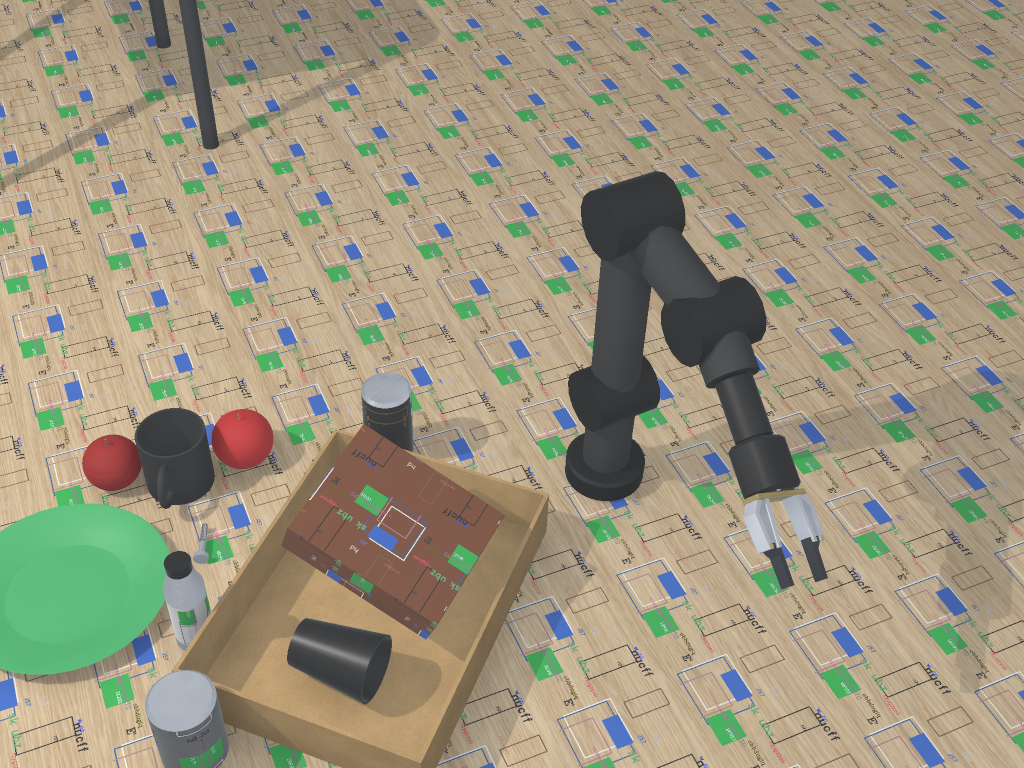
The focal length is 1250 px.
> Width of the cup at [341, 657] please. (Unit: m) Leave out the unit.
0.07
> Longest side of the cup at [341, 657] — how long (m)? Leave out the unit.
0.12
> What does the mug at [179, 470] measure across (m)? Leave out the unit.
0.09
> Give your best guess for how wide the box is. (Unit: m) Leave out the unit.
0.20
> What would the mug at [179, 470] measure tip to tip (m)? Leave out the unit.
0.13
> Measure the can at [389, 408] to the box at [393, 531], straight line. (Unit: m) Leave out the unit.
0.23
